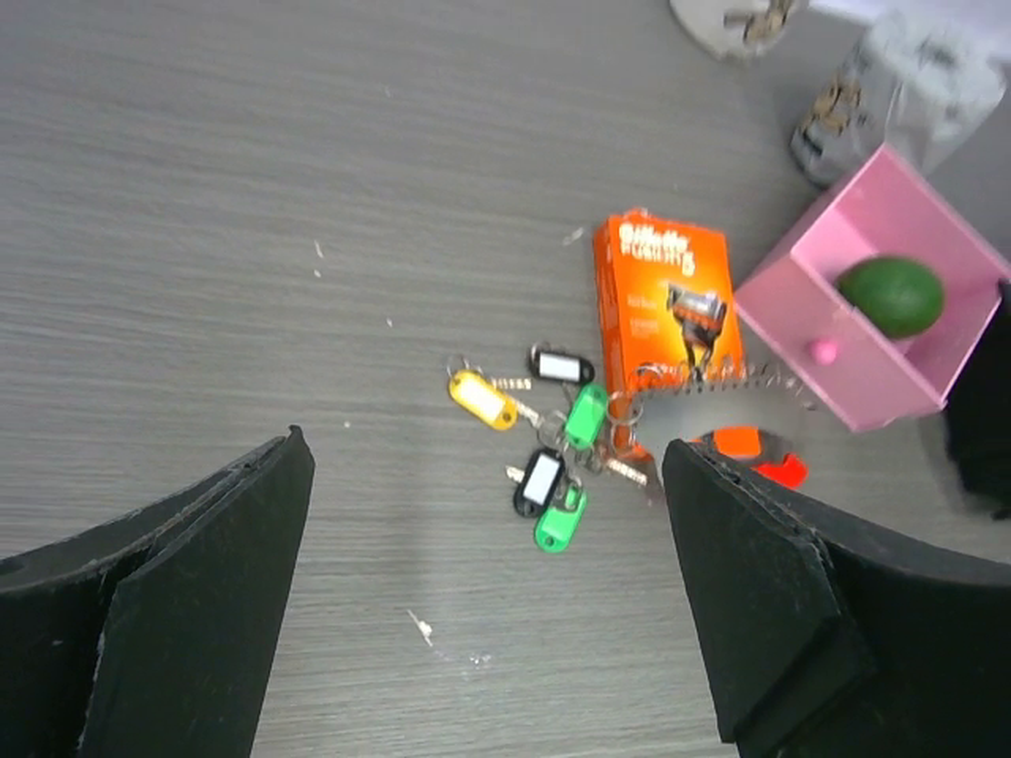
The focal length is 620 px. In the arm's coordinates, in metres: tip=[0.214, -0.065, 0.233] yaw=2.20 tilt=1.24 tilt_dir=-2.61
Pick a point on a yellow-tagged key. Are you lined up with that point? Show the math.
Yellow-tagged key: at (493, 406)
Spot straight below the gripper: (386, 543)
Offset right in the picture ≈ 0.062 m
Offset up in the picture ≈ 0.086 m
Picture right, in the arm's axes = (cos(yaw), sin(yaw)) = (cos(2.20), sin(2.20)) = (-0.589, 0.808)
Picture up, in the arm's axes = (-sin(yaw), cos(yaw)) = (-0.808, -0.589)
Move = offset right × picture right + offset up × picture up = 0.062 × (-0.589, 0.808) + 0.086 × (-0.808, -0.589) = (-0.106, -0.001) m
Target = tip + move = (0.214, -0.065) + (-0.106, -0.001) = (0.108, -0.066) m
Length of the move = √((-0.106)² + (-0.001)²) = 0.106 m
Lined up (within 0.02 m)? 0.106 ≥ 0.02, so no
